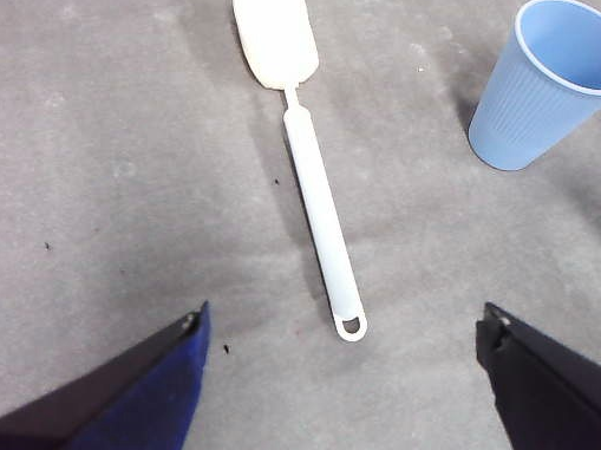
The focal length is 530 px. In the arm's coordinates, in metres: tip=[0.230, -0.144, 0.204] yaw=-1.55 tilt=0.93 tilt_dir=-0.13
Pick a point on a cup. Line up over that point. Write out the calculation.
Cup: at (549, 90)
Where the gripper would land: (278, 448)
Gap right in the image ≈ 0.143 m
Gap up in the image ≈ 0.188 m
Image right, in the arm's axes = (cos(yaw), sin(yaw)) = (cos(-1.55), sin(-1.55)) = (0.021, -1.000)
Image up, in the arm's axes = (-sin(yaw), cos(yaw)) = (1.000, 0.021)
Move = gap right × image right + gap up × image up = 0.143 × (0.021, -1.000) + 0.188 × (1.000, 0.021) = (0.191, -0.139) m
New position = tip + move = (0.230, -0.144) + (0.191, -0.139) = (0.421, -0.283) m
Distance to move = √(0.191² + (-0.139)²) = 0.236 m
Lined up before the move (within 0.02 m)? 0.236 ≥ 0.02, so no
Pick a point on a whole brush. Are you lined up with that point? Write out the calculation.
Whole brush: at (301, 131)
Where the gripper would land: (278, 448)
Gap right in the image ≈ 0.001 m
Gap up in the image ≈ 0.198 m
Image right, in the arm's axes = (cos(yaw), sin(yaw)) = (cos(-1.55), sin(-1.55)) = (0.021, -1.000)
Image up, in the arm's axes = (-sin(yaw), cos(yaw)) = (1.000, 0.021)
Move = gap right × image right + gap up × image up = 0.001 × (0.021, -1.000) + 0.198 × (1.000, 0.021) = (0.198, 0.003) m
New position = tip + move = (0.230, -0.144) + (0.198, 0.003) = (0.428, -0.141) m
Distance to move = √(0.198² + 0.003²) = 0.198 m
Lined up (within 0.02 m)? 0.198 ≥ 0.02, so no
